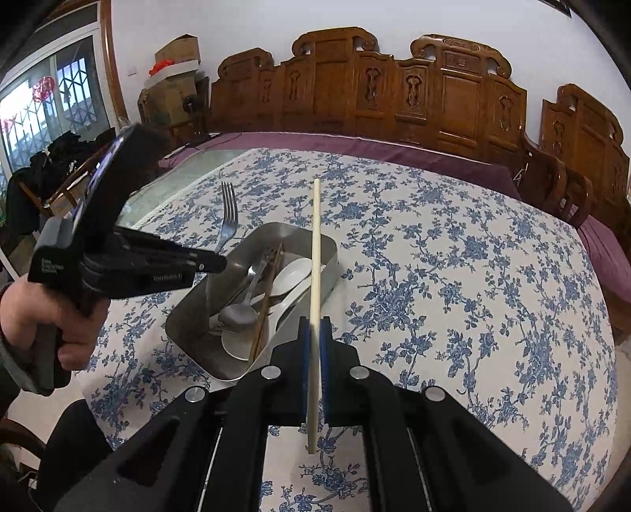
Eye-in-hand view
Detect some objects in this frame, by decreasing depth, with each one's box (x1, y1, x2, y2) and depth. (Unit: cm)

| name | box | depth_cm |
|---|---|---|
| purple seat cushion | [159, 132, 521, 201] | 76.4 |
| white spoon | [250, 258, 312, 305] | 30.3 |
| metal spoon | [209, 264, 256, 336] | 27.5 |
| metal tray | [165, 223, 340, 390] | 25.2 |
| metal spoon | [218, 252, 269, 332] | 24.9 |

